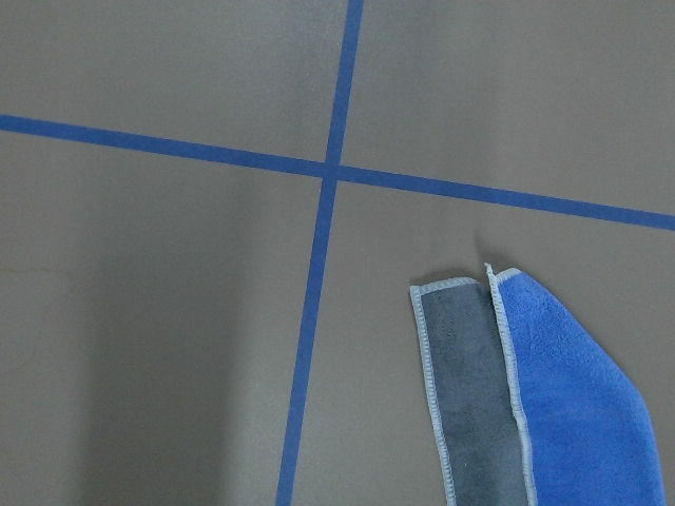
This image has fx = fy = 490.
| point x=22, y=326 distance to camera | 31.2 cm |
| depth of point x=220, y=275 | 32.0 cm |
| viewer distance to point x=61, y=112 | 31.3 cm |
